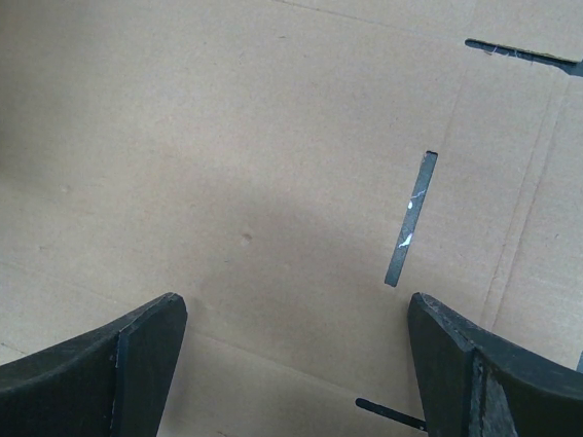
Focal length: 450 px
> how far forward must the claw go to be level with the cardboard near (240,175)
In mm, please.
Around 48 millimeters to go.
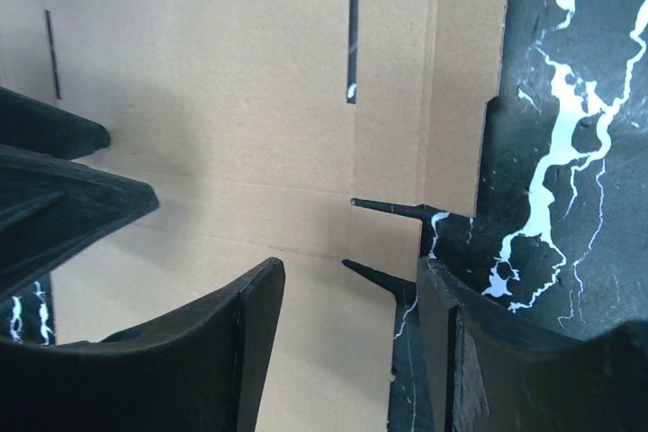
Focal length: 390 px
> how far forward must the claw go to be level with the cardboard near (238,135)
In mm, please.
Around 73 millimeters to go.
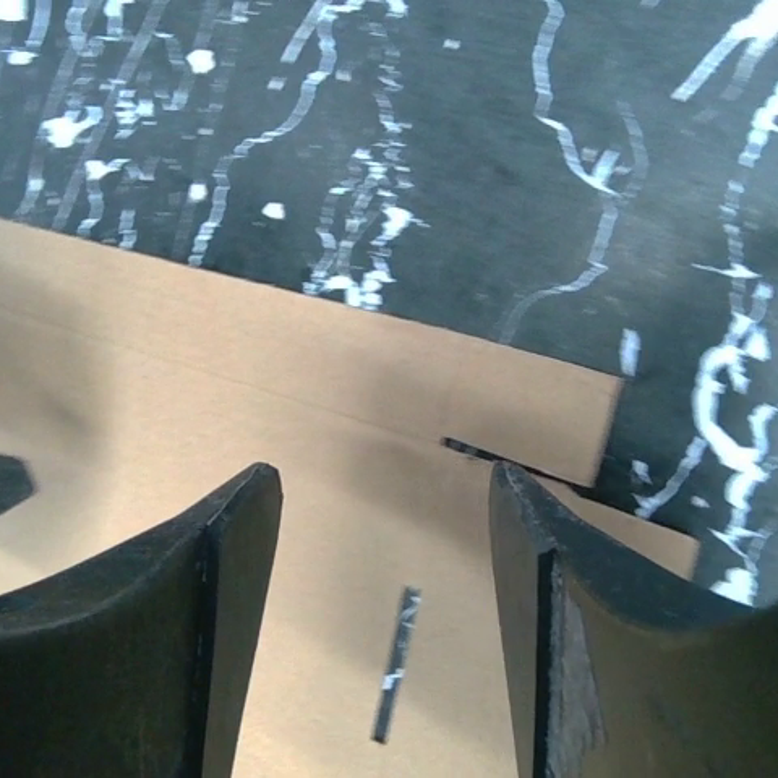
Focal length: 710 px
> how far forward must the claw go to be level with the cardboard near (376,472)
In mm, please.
Around 24 millimeters to go.
